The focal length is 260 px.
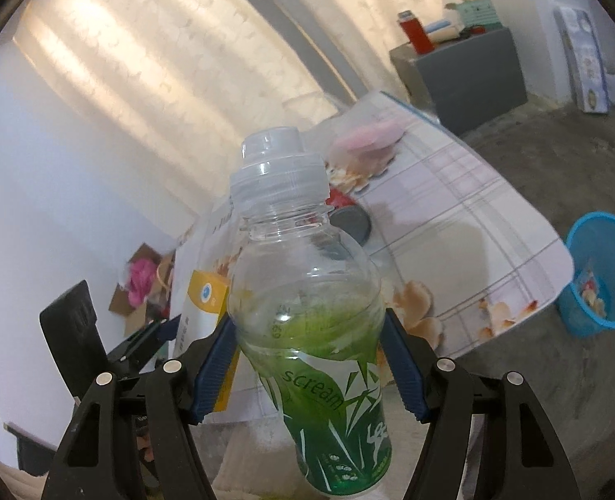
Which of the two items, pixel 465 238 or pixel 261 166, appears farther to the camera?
pixel 465 238

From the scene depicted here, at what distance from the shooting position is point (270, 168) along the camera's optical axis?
0.287 ft

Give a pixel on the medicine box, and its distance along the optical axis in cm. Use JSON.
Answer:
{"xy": [203, 306], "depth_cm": 21.2}

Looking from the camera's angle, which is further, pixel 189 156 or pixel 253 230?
pixel 189 156

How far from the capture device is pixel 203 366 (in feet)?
0.250

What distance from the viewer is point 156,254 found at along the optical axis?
4.440 ft

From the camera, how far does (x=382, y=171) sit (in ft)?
1.049

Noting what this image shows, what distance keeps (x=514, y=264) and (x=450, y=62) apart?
0.906 meters

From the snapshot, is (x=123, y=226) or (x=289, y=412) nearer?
(x=289, y=412)

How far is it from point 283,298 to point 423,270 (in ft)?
0.531

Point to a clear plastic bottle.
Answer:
(308, 294)

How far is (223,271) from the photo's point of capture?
0.442m

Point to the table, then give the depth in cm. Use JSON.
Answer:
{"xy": [489, 237], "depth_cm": 17.9}

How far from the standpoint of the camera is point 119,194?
1.121 m

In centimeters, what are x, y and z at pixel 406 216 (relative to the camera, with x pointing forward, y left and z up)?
(25.5, -10.5, 3.6)

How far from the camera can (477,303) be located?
161 mm

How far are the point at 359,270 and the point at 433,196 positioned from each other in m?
0.196

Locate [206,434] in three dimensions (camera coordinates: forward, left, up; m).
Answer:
(0.266, 0.143, -0.260)

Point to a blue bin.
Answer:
(601, 286)

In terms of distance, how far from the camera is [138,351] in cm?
19.5

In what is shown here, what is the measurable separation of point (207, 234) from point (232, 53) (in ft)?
2.647
